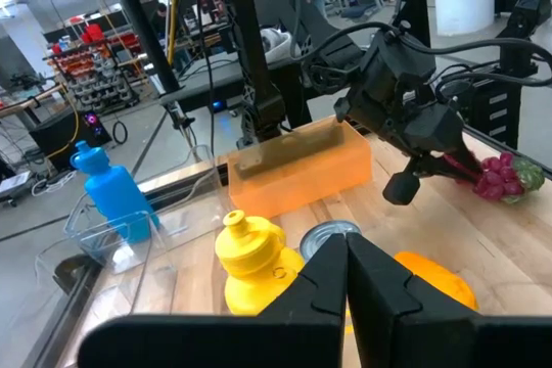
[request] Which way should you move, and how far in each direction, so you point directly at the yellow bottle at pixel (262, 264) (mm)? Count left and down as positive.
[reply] 50, 82
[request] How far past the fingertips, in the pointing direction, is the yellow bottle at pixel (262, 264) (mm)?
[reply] 115
